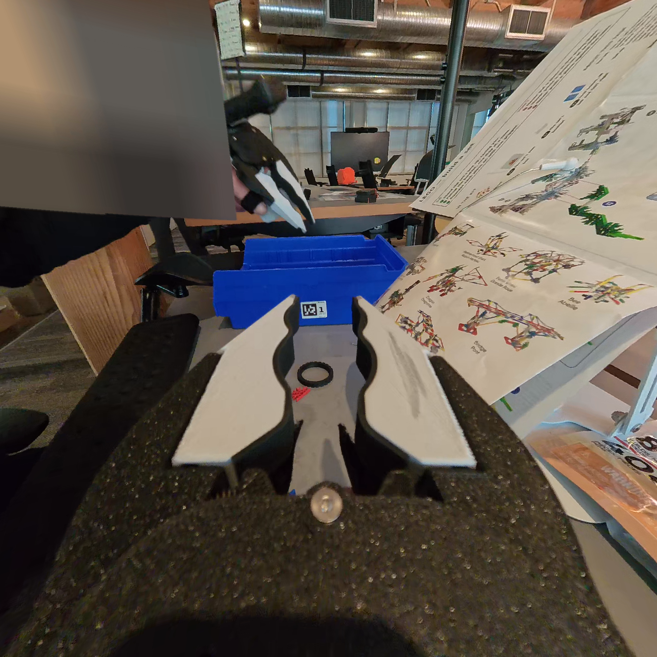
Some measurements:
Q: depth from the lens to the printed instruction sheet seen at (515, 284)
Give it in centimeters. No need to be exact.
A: 17
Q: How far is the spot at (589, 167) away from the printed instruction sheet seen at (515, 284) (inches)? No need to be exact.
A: 6
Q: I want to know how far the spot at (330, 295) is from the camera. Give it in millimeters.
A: 421
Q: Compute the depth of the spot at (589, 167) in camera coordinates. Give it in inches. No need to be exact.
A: 9
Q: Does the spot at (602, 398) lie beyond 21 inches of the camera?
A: nope
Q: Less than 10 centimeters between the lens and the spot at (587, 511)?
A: nope
